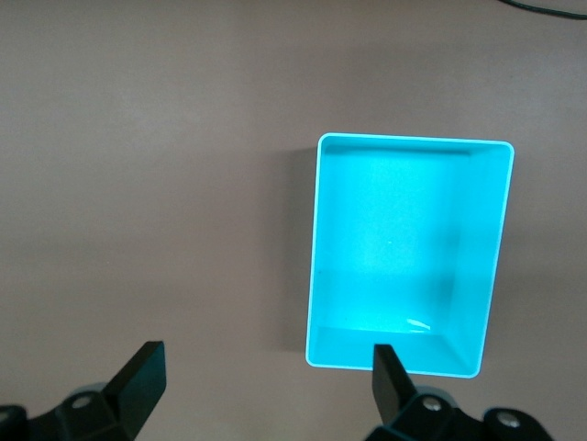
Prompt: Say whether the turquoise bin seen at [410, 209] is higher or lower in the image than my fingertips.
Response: higher

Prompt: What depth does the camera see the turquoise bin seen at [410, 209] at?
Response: about 54.5 cm

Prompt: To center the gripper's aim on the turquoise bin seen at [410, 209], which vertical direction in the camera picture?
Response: up

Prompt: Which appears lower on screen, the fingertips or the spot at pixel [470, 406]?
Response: the spot at pixel [470, 406]

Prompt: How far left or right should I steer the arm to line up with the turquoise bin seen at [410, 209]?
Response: right 19.0 cm

